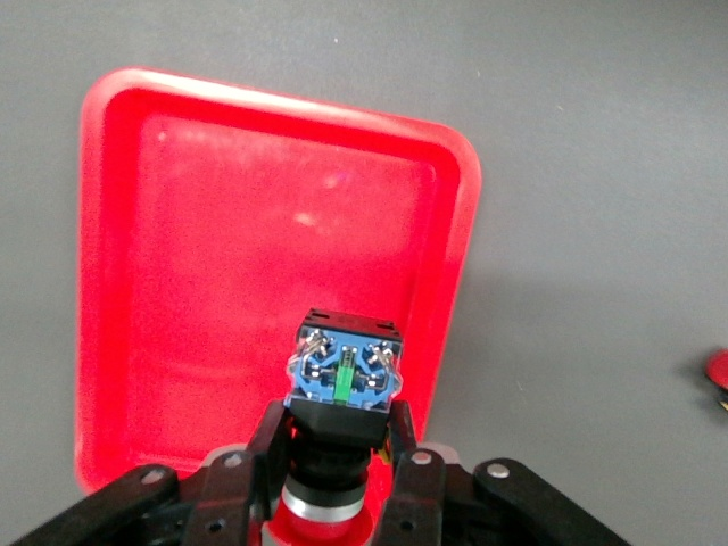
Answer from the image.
1. Straight-line distance, the red-capped button seen at (342, 375) to the spot at (355, 80), in centimetres? A rough figure will do. Reply in plain English.
The 3D distance between the red-capped button seen at (342, 375) and the spot at (355, 80) comes to 23 centimeters.
2. Straight-line distance, the spot at (266, 295) to the spot at (290, 330), in centimetres? A rough figure will do. Reply in plain English.
The 3D distance between the spot at (266, 295) and the spot at (290, 330) comes to 3 centimeters.
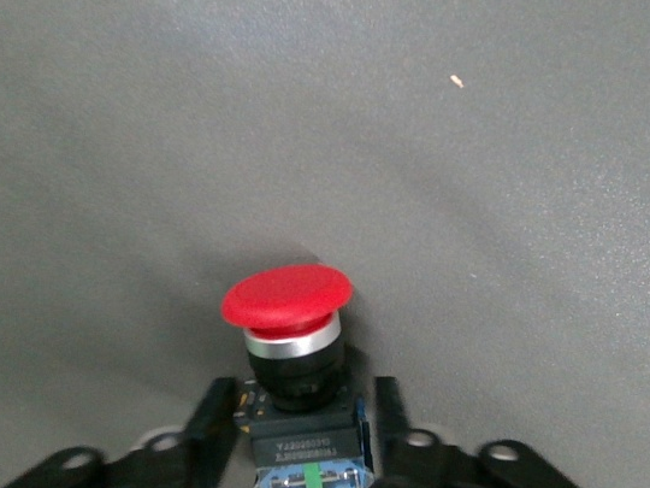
3. Straight-line distance, the red button seen at (288, 313) to the spot at (248, 310), in centimetres? A rough figure will do. Reply in plain English.
The 3D distance between the red button seen at (288, 313) and the spot at (248, 310) comes to 1 centimeter.
4. Straight-line distance, the spot at (160, 287) to the spot at (252, 383), in centimetres? A rough figure will do. Reply in plain English.
The 3D distance between the spot at (160, 287) and the spot at (252, 383) comes to 5 centimeters.
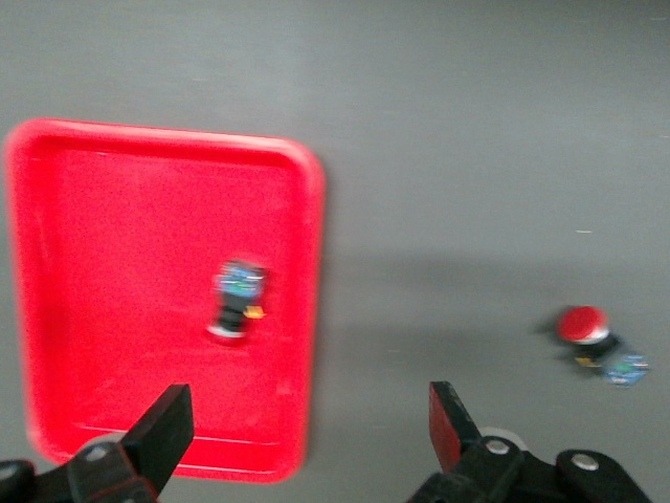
5. Straight-line distance, the loose red button seen at (589, 331) to the tray seen at (106, 263), in centimetres? A rough figure will do. Reply in plain English.
The 3D distance between the loose red button seen at (589, 331) and the tray seen at (106, 263) comes to 45 centimeters.
6. Straight-line distance, the spot at (482, 419) to the spot at (81, 400), in centimetres? A rough figure will do. Reply in plain English.
The 3D distance between the spot at (482, 419) and the spot at (81, 400) comes to 41 centimeters.
